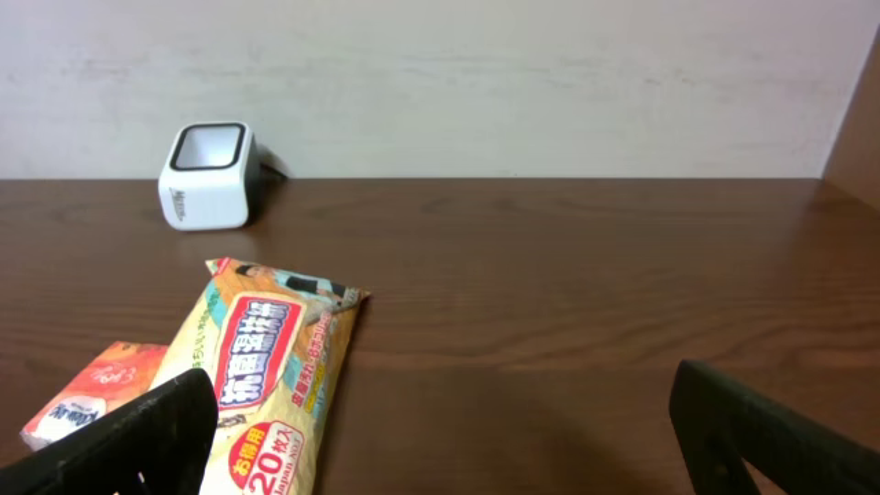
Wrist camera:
Query: Say whether the white barcode scanner is less than 33 cm from the pincer tips.
A) No
B) Yes
Result: A) No
